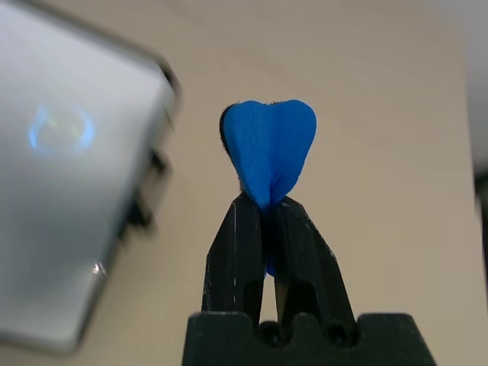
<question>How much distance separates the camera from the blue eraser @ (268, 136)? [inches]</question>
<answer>Roughly 4.3 inches</answer>
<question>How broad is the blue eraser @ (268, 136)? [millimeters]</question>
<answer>Roughly 29 millimeters</answer>
